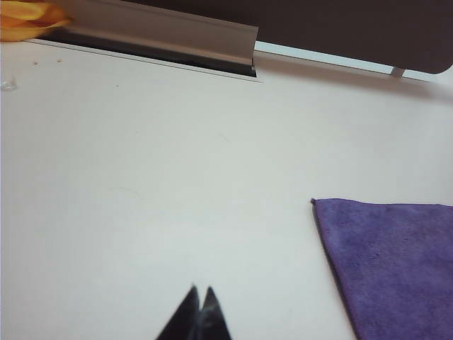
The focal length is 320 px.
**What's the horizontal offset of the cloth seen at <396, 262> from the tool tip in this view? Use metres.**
0.133 right

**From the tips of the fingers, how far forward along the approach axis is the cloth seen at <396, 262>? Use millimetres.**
118

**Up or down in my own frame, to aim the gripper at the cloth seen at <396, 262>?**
down

